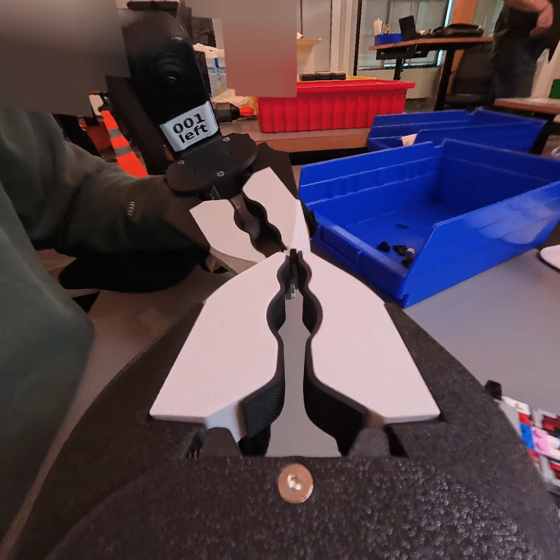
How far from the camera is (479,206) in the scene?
17.72 inches

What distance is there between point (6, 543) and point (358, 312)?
23.5 cm

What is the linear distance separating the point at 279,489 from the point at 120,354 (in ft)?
0.895

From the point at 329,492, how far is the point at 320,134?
797 millimetres

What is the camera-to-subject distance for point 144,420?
65 millimetres

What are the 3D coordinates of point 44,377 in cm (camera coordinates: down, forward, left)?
(7.0, 22.7, 16.8)

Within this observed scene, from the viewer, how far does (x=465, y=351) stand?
0.832 ft

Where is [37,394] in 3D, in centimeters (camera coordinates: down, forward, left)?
(7.9, 21.7, 16.5)

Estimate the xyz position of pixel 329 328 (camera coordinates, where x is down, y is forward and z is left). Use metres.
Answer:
(0.014, 0.086, -0.015)

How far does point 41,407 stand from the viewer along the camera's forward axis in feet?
0.713

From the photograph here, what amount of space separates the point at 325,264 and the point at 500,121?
828 millimetres

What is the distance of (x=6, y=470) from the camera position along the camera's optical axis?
186 millimetres

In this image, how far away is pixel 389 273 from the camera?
278 millimetres

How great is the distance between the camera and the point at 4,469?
0.610 ft

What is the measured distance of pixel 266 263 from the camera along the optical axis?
117mm

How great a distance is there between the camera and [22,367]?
0.699 ft

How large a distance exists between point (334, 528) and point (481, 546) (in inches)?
0.83
